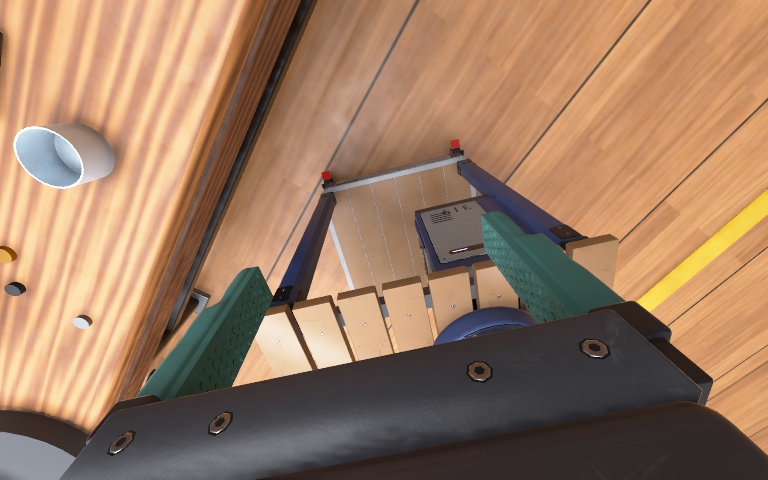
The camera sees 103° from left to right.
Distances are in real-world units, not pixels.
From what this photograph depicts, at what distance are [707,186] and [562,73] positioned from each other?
0.856 metres

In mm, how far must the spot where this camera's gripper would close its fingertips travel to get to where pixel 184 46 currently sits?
389

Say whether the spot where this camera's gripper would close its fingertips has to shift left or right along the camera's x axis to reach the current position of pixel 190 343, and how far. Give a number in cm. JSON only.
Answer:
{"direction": "left", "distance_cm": 6.1}

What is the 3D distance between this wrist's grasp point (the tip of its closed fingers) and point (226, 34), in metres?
0.368

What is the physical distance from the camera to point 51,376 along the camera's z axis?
1.889 ft

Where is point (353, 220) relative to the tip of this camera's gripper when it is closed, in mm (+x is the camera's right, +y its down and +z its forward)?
(-107, -81, 976)

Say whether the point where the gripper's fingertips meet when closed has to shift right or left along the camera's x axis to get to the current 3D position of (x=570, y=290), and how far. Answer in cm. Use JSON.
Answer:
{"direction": "right", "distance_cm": 5.8}

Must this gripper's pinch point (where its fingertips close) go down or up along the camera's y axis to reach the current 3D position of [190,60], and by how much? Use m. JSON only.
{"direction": "up", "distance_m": 0.224}

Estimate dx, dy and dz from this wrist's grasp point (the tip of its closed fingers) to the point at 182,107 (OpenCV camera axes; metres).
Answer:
(-0.250, -0.177, 0.235)

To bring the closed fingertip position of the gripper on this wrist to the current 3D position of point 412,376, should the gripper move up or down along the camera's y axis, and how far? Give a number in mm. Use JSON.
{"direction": "down", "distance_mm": 17}

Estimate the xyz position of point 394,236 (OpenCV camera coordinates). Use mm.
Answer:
(40, -13, 1164)

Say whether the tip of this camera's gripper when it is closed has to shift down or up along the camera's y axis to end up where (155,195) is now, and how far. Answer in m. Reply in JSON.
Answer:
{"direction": "up", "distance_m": 0.072}

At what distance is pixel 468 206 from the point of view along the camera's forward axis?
727mm

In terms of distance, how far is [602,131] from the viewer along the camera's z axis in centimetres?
118.4

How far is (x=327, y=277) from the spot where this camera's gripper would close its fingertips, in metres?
1.304

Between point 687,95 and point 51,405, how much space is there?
6.788ft

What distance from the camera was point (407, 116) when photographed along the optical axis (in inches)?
44.50

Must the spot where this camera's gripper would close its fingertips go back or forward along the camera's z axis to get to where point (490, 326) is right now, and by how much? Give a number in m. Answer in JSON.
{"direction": "forward", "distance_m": 0.285}

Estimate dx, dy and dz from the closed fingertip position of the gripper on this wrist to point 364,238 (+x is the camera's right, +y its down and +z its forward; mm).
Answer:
(-68, -14, 1010)

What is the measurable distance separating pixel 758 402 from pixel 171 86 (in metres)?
3.359
